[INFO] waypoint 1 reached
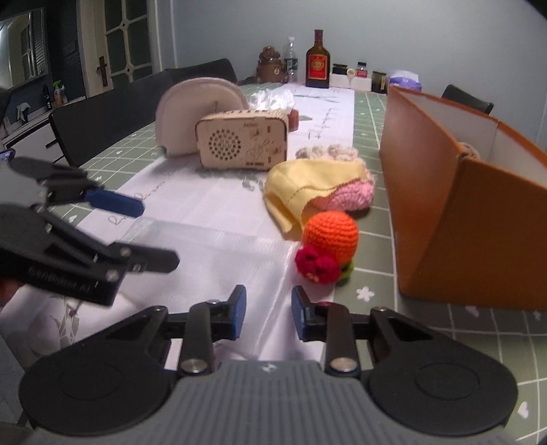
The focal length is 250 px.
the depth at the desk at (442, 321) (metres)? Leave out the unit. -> 0.153
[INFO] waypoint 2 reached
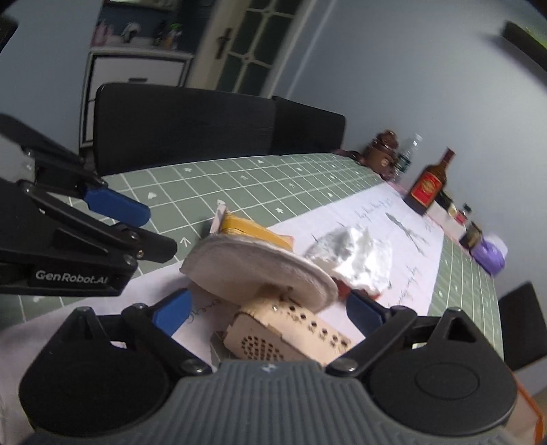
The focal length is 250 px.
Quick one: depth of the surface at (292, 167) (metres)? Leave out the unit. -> 0.606
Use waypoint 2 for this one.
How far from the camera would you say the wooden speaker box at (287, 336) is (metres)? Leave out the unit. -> 0.178
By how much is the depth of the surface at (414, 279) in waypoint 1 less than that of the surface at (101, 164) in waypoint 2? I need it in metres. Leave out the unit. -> 0.176
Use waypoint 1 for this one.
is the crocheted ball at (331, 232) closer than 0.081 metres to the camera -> no
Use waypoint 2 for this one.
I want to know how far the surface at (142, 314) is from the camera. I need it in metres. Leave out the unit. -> 0.081
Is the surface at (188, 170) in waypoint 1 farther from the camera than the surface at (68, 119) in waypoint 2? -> no
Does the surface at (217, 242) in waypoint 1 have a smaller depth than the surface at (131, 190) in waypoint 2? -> yes
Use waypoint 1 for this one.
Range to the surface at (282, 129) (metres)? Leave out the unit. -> 0.287
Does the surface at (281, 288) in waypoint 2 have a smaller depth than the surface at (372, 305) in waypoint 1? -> no
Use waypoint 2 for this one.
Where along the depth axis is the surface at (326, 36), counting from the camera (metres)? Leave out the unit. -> 0.940
